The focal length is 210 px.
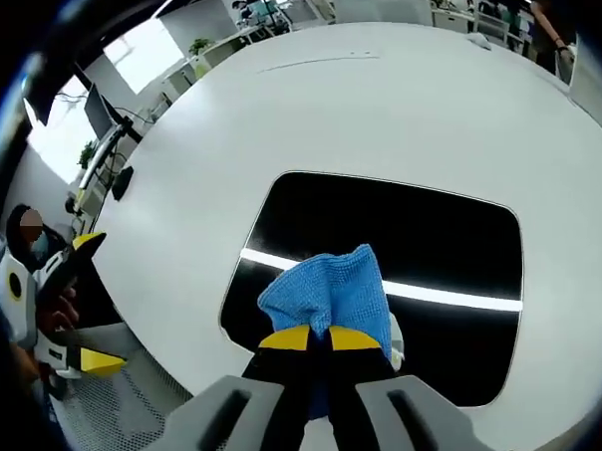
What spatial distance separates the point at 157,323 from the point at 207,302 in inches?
3.30

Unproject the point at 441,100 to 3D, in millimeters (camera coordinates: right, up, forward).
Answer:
(188, 175, 201)

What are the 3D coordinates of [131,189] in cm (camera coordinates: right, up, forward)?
(-37.7, 8.4, 34.9)

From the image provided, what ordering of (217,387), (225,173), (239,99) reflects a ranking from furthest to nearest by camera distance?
(239,99) > (225,173) > (217,387)

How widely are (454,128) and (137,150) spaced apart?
76.7cm

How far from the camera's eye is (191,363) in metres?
0.144

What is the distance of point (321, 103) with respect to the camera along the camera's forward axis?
25.2 cm

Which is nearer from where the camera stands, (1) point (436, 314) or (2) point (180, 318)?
(1) point (436, 314)

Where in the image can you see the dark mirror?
(446, 240)

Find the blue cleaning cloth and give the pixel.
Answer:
[327, 293]

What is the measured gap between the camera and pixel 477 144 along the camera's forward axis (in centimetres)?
15.6

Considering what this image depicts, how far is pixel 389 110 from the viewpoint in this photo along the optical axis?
0.696 feet

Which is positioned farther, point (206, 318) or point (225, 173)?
point (225, 173)

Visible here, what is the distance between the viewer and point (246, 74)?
1.404 feet

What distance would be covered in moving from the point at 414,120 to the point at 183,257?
29.8cm

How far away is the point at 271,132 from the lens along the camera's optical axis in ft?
0.816

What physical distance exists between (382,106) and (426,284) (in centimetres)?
21.5

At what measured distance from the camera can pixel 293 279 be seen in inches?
4.48

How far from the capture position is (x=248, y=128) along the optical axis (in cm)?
27.2
